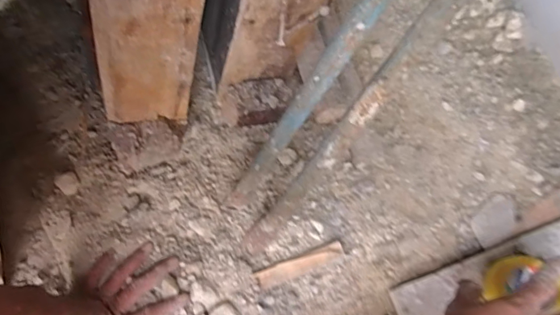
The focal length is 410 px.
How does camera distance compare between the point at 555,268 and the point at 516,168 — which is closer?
the point at 555,268

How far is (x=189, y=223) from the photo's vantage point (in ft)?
1.797

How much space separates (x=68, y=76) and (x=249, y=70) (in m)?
0.282

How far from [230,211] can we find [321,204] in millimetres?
121

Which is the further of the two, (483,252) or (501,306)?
(483,252)

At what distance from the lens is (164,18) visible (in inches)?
15.26

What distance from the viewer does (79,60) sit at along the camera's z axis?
625 millimetres

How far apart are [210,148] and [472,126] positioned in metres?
0.372

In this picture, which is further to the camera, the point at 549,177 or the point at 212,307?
the point at 549,177

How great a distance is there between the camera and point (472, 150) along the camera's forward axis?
0.574 metres

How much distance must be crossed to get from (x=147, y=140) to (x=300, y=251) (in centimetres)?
23.8

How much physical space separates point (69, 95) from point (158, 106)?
6.73 inches

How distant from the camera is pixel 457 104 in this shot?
60.4 cm

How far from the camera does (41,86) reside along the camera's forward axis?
23.36 inches

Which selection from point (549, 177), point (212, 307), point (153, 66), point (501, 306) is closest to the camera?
point (501, 306)

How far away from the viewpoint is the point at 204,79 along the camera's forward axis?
2.039 feet

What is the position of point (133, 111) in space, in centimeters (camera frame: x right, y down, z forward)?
(-18.2, -5.7, 51.2)

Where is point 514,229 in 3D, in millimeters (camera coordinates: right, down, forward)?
(298, 92, 531)

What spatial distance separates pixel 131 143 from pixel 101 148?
82 millimetres

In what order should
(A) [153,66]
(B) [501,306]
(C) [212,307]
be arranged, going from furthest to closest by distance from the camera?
1. (C) [212,307]
2. (A) [153,66]
3. (B) [501,306]

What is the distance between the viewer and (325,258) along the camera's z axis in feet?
1.675

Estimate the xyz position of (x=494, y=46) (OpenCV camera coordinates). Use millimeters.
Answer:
(323, -167, 627)

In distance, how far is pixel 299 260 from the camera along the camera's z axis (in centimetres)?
51.3
